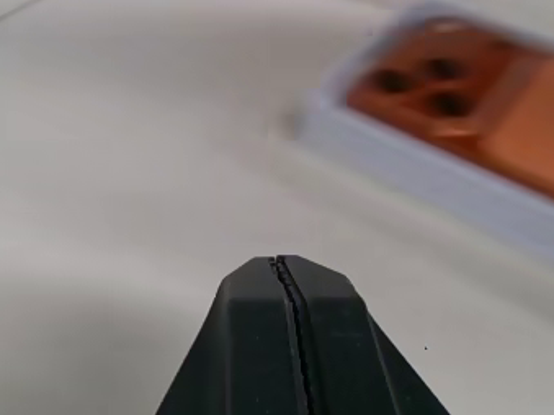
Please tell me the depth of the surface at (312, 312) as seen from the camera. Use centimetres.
About 7.4 cm.
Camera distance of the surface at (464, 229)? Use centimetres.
Around 21.2 cm.
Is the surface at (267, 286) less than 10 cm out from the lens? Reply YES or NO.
YES
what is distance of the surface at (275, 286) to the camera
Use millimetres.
I'd say 80 mm.
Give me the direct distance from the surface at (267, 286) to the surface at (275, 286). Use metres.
It comes to 0.001 m.
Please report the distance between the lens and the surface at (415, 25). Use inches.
Depth: 9.9 in.
